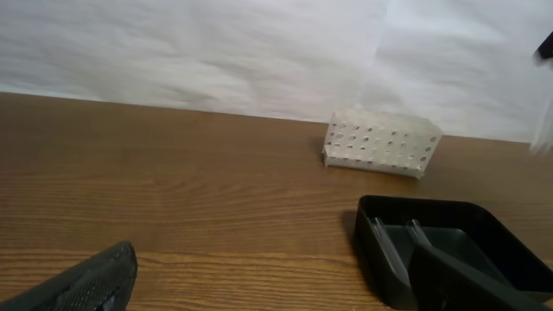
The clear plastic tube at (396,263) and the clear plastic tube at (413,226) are 3.0 in apart.
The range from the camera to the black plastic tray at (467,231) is 15.0 in.
